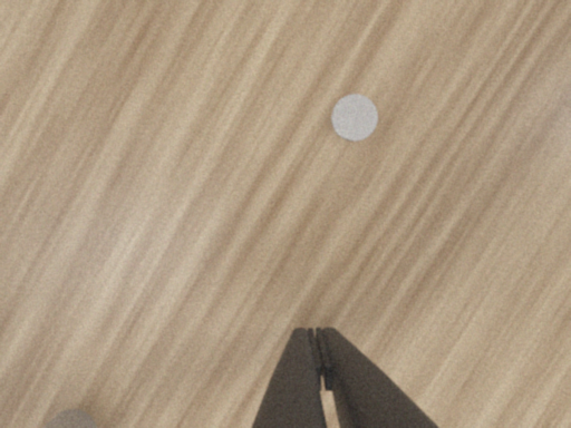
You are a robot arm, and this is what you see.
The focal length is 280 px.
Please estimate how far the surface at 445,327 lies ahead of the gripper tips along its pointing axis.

0.5 centimeters

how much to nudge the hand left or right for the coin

right 1.6 centimeters

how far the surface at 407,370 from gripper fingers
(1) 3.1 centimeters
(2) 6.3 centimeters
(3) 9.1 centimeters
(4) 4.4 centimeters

(4)

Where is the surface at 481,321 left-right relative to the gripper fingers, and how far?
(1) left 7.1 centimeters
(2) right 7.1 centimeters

(2)

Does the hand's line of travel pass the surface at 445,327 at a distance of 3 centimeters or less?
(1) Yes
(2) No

(2)

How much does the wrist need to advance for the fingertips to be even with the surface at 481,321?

0.5 centimeters

